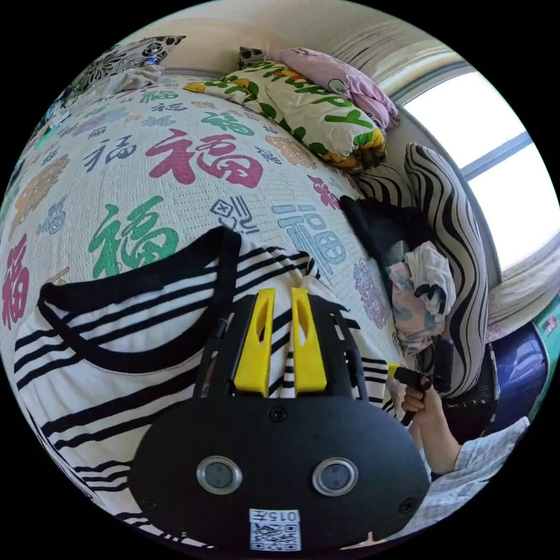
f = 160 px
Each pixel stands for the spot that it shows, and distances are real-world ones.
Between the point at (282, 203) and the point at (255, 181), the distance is 6 cm.
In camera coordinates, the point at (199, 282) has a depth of 15 cm.
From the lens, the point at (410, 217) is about 41 cm away.
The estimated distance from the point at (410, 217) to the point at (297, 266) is 49 cm.
